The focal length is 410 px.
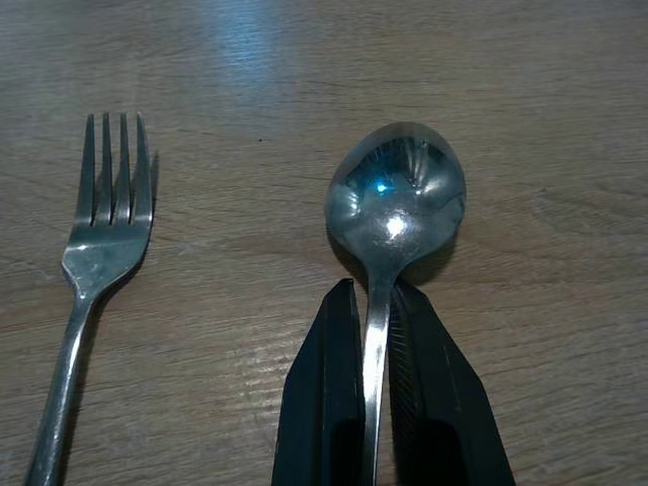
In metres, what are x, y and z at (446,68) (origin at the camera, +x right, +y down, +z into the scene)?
(0.046, -0.064, 0.156)

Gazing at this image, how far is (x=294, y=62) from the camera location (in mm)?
159

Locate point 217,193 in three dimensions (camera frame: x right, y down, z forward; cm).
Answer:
(-3.3, -1.4, 12.7)

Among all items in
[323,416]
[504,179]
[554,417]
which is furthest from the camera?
[504,179]

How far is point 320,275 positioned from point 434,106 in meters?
0.080

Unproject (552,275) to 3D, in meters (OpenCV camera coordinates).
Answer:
(0.062, 0.010, 0.112)

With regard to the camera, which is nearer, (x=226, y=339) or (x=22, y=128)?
(x=226, y=339)

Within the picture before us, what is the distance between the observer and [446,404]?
0.218 feet

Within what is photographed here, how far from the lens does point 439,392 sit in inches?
2.68

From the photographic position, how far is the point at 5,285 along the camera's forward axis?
0.114 meters

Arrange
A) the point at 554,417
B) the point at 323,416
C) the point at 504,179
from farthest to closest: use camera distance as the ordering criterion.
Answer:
the point at 504,179 > the point at 554,417 > the point at 323,416

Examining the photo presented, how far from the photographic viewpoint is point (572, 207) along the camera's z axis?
0.124 metres

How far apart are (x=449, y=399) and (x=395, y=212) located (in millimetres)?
53

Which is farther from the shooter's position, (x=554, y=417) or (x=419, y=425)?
(x=554, y=417)

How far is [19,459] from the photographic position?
0.094 m

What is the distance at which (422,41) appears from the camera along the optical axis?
16.5 centimetres

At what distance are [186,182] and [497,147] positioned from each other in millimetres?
102

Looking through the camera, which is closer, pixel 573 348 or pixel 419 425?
pixel 419 425

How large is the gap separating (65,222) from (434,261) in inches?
4.33

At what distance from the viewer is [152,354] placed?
102mm

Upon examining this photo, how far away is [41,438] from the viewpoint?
0.294 ft

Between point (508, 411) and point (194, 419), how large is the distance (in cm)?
7.3

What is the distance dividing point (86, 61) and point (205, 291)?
11.7 cm
